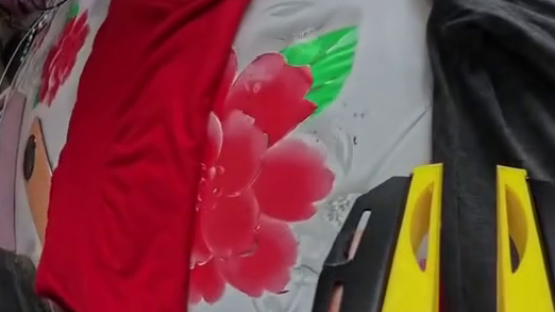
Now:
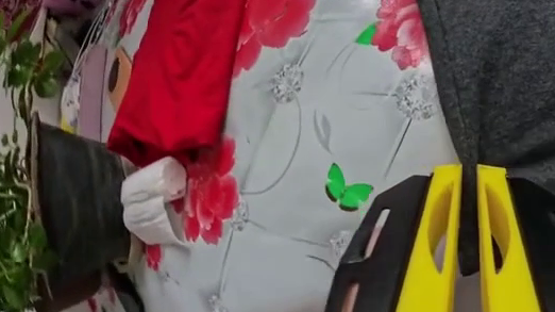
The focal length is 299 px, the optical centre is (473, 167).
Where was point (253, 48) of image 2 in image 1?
[213, 278]
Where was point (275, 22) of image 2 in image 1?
[242, 259]
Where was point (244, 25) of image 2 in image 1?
[196, 237]
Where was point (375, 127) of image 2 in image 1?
out of view
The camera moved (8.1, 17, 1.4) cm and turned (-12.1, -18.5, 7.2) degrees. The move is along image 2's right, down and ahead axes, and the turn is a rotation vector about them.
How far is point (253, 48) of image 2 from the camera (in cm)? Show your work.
In image 1: (213, 278)
Lens distortion: too large to triangulate
Depth by eye ≈ 21.7 cm
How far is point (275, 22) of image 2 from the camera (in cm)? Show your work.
In image 1: (242, 259)
Lens distortion: too large to triangulate
Depth by eye ≈ 21.4 cm
